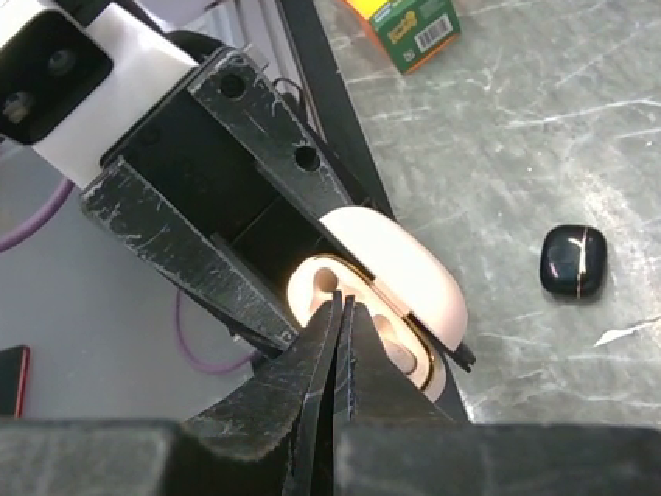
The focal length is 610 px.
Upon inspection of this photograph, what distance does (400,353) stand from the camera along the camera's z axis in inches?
6.38

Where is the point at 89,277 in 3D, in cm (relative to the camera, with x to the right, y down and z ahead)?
(-25.5, 3.1, 66.2)

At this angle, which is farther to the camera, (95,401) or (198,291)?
(95,401)

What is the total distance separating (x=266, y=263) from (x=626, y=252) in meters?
0.307

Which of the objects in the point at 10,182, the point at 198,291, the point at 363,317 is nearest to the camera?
the point at 363,317

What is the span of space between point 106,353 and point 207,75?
47.8 cm

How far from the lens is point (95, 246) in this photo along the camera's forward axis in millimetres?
676

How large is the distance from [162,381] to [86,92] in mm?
409

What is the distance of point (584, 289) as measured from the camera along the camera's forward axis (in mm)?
415

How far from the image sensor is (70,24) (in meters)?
0.179

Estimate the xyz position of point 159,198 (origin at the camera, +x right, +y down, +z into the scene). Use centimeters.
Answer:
(-5.4, -1.6, 19.7)

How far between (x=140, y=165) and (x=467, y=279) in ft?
1.057

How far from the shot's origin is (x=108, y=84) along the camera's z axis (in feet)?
0.676

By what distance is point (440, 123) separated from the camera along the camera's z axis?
0.540m

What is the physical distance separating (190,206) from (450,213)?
32.2cm

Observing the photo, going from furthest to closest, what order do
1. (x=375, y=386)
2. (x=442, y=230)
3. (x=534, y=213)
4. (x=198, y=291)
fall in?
(x=442, y=230) → (x=534, y=213) → (x=198, y=291) → (x=375, y=386)

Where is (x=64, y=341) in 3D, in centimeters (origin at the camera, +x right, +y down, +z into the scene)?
(-27.3, 9.6, 64.1)

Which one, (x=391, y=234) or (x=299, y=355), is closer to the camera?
(x=299, y=355)

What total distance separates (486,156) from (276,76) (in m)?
0.261

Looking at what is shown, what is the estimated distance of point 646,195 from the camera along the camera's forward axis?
0.436 metres

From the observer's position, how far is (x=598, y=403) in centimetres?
40.0

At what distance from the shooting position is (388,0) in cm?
53.0

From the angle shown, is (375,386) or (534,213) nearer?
(375,386)
